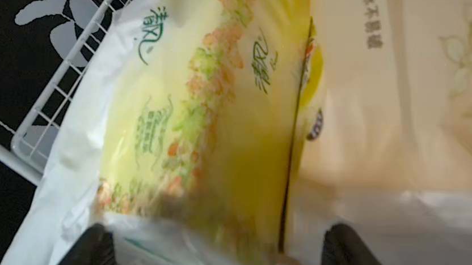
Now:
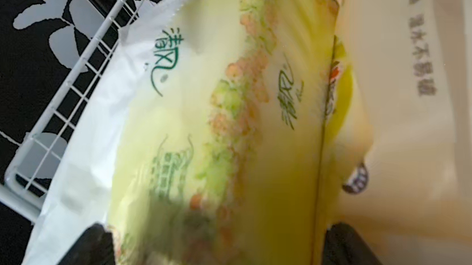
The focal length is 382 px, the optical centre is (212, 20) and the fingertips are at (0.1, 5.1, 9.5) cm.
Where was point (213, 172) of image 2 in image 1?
[188, 124]
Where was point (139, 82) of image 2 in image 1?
[129, 55]
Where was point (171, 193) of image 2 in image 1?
[152, 145]
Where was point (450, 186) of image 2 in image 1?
[396, 133]
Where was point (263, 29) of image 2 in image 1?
[239, 4]
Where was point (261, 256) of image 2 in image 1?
[232, 197]
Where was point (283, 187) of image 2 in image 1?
[256, 141]
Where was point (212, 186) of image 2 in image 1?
[187, 136]
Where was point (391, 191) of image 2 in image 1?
[347, 139]
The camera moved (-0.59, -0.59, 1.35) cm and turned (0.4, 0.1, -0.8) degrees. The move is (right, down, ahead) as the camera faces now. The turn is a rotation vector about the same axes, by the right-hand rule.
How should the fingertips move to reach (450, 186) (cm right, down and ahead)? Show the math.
Match in image 1: (396, 133)
Lens distortion: small
Without the rotation = (396, 133) rotated by (-0.4, -0.1, 0.8) degrees = (394, 138)
Parallax in x = 394 - 450 = -56 px
Pixels from centre = 394 - 212 = 182 px
Depth = (focal length * move right - pixels from centre * move ahead) / parallax = (382 * (-0.59) - 182 * 1.35) / (-56) = (-225.38 - 245.7) / (-56) = -471.08 / (-56) = 8.4 cm
Right of the camera: about 5.3 cm
Down from the camera: about 3.4 cm
From the fingertips = (right, down, depth) - fingertips = (5.3, 3.4, 8.4) - (0.1, 5.1, 9.5) = (5.2, -1.7, -1.1) cm
Between the fingers? no
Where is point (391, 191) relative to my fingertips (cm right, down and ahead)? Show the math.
Match in image 1: (347, 139)
Lens distortion: small
Without the rotation = (347, 139) rotated by (-0.4, -0.1, 0.8) degrees = (345, 144)
Parallax in y = 144 - 191 = -47 px
Pixels from centre = 144 - 20 = 124 px
Depth = (focal length * move down - pixels from centre * move ahead) / parallax = (382 * (-0.59) - 124 * 1.35) / (-47) = (-225.38 - 167.4) / (-47) = -392.78 / (-47) = 8.4 cm
Right of the camera: about 3.9 cm
Down from the camera: about 3.5 cm
From the fingertips = (right, down, depth) - fingertips = (3.9, 3.5, 8.4) - (0.1, 5.1, 9.5) = (3.8, -1.6, -1.1) cm
Between the fingers? no
